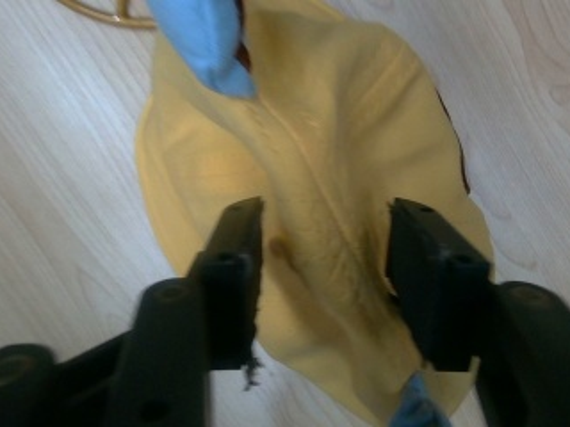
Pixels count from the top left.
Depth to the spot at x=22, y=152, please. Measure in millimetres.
~211 mm

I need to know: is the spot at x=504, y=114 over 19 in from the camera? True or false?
False

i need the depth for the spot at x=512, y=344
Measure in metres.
~0.062 m

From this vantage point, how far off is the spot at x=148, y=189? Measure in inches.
~8.2 in

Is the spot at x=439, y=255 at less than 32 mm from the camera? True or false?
False

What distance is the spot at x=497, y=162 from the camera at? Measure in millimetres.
~216 mm

